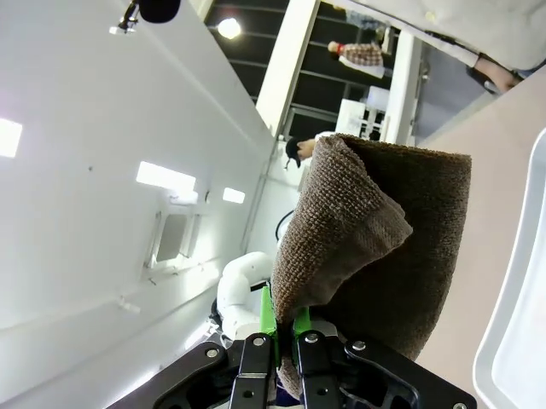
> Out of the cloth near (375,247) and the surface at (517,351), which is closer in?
the cloth near (375,247)
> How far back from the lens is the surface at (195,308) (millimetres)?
4081 mm
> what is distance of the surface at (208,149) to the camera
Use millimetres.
3378 mm
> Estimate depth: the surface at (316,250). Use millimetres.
113 mm
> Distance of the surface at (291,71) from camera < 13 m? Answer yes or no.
yes
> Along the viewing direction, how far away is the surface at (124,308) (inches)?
94.6 in
